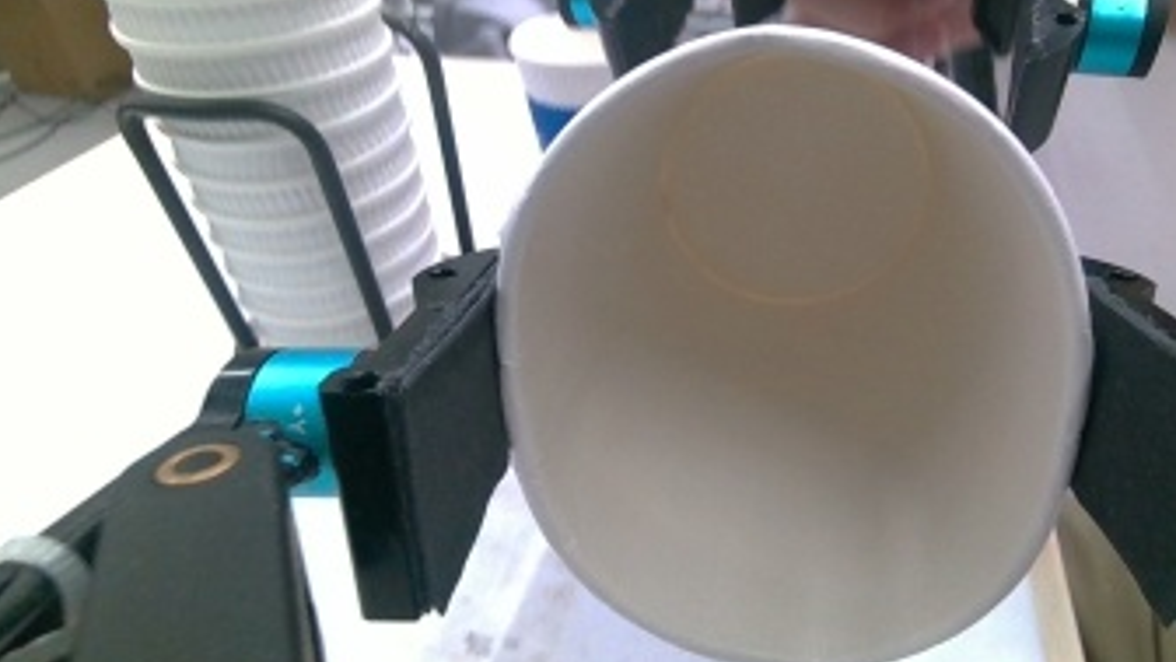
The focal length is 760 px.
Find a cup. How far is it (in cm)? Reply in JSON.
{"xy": [792, 316], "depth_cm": 15.5}
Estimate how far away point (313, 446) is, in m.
0.080
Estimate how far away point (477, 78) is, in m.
0.573
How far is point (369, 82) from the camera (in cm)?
25.2
